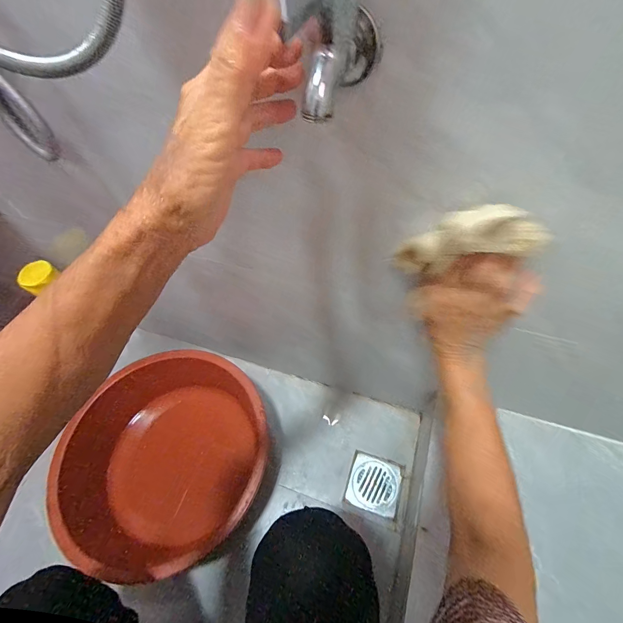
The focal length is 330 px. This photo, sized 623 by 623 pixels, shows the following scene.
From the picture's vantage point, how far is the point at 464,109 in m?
0.238

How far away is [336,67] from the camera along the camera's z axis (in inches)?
7.61

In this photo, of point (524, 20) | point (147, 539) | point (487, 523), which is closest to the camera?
point (524, 20)

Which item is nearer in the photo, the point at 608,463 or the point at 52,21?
the point at 52,21

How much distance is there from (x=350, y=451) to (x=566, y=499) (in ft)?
1.220

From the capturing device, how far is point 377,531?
0.623m

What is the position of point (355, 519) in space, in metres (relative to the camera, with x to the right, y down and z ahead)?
(0.085, 0.398, 0.638)

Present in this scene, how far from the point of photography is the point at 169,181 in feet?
0.533

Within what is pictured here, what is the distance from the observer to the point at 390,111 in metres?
0.252

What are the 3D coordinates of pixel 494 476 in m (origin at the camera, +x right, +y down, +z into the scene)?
(0.169, 0.153, 0.309)

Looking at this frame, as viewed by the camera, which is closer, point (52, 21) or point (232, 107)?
point (232, 107)

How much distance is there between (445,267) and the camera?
1.069 feet

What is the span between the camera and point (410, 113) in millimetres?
251

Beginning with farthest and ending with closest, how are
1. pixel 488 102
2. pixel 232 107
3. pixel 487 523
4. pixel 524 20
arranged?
1. pixel 487 523
2. pixel 488 102
3. pixel 524 20
4. pixel 232 107

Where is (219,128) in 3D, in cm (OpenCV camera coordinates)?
(-4.2, -8.4, 15.4)

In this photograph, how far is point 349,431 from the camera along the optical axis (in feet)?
2.392

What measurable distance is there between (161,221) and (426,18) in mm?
201

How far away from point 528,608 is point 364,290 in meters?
0.336

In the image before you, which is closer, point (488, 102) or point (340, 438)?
point (488, 102)

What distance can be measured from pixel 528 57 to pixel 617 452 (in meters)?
0.631

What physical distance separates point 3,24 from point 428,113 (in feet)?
1.300

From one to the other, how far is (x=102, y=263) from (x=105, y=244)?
0.010 meters

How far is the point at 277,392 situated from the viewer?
77.9 cm
